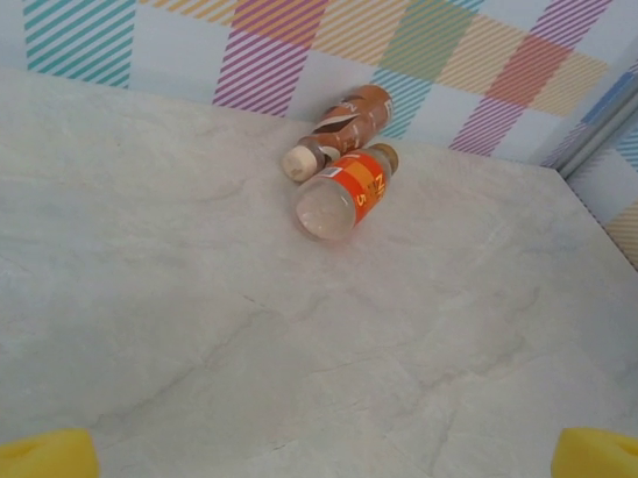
How far ahead of your fingertips is the brown bottle seen at (x=348, y=125), counting only the way the gripper faces (centimetres)?
43.1

How far from the tips of my gripper is the white cap (centimetres)?
38.5

In the wrist-mounted camera's picture, how far above or below the tool's aim does the brown bottle seen at (x=348, y=125) appear (centimetres)? Use signs: + is up.
+1.0

I need to line up with the brown bottle seen at (x=348, y=125). How far sideways (centimetres)? Count right as positive.
+3.0

